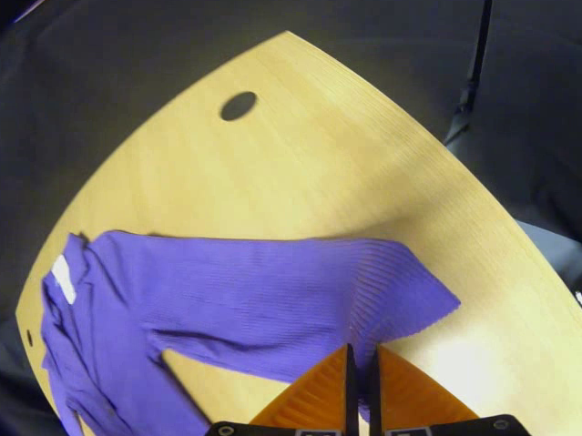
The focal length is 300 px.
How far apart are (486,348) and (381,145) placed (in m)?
0.231

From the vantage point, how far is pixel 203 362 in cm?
25.2

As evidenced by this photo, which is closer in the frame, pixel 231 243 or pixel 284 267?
pixel 284 267

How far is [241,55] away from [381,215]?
39.5 cm

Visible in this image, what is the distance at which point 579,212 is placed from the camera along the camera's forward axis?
54.0 centimetres

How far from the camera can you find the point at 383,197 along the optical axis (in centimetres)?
24.9

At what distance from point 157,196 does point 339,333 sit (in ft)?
0.970

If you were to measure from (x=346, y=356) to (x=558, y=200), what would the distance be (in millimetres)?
908

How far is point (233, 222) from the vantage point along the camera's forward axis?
29.8 cm

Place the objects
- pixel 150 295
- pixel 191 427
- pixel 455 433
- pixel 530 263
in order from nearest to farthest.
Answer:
pixel 455 433 → pixel 530 263 → pixel 191 427 → pixel 150 295

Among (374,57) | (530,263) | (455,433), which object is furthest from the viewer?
(374,57)

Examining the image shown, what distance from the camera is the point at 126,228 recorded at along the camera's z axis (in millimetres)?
368

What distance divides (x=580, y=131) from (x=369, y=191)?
55.9cm

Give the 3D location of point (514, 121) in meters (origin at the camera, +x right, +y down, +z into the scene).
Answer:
(0.537, -0.294, 0.539)

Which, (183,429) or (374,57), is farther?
(374,57)

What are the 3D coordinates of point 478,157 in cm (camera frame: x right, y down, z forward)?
(61.9, -25.0, 82.3)

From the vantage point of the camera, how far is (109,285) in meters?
0.329

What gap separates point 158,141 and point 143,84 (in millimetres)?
110

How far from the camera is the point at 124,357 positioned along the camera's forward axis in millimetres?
277

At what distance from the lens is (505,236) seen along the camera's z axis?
0.637 ft

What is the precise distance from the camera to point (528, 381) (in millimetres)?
140

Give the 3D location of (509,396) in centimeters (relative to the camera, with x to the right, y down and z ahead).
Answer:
(16.6, 16.4, 14.2)

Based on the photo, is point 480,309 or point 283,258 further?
point 283,258
